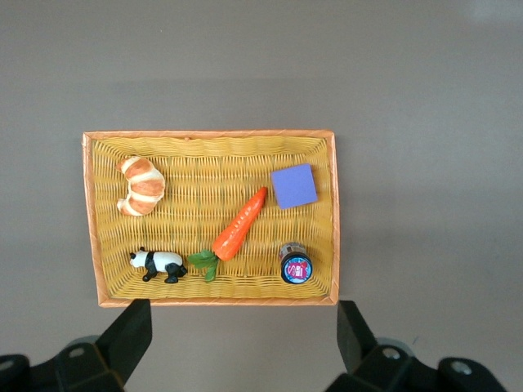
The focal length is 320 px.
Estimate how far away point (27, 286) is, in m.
0.574
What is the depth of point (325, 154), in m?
0.507
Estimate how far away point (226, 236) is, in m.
0.534
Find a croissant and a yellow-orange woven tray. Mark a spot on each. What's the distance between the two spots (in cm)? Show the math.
Croissant: at (145, 180), depth: about 50.5 cm
Yellow-orange woven tray: at (213, 171), depth: about 55.4 cm
Difference in the image plane: about 10.3 cm
Depth difference = 55.4 - 50.5 = 4.9 cm
Straight-line distance = sqrt(difference in the image plane^2 + depth difference^2) = sqrt(10.3^2 + 4.9^2) = 11.4 cm
